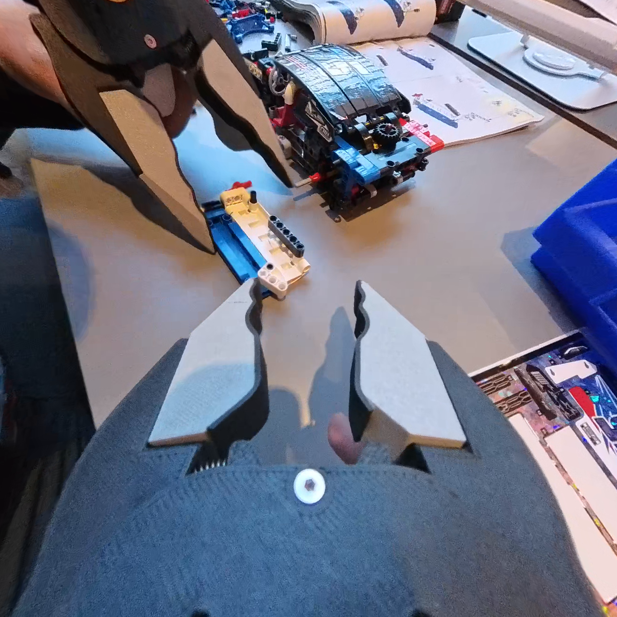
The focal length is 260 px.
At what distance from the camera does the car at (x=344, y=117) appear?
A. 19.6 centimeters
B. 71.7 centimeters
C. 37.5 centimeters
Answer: A
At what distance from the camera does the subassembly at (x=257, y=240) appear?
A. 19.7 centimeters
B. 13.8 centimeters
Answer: A
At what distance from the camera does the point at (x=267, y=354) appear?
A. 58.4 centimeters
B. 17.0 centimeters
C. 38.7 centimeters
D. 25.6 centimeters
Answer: B
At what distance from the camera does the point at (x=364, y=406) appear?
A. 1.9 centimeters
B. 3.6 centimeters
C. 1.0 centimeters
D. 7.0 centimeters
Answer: D
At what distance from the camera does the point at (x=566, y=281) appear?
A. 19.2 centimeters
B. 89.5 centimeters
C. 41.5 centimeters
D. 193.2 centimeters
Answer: A
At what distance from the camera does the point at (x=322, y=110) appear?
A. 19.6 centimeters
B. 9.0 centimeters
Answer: A
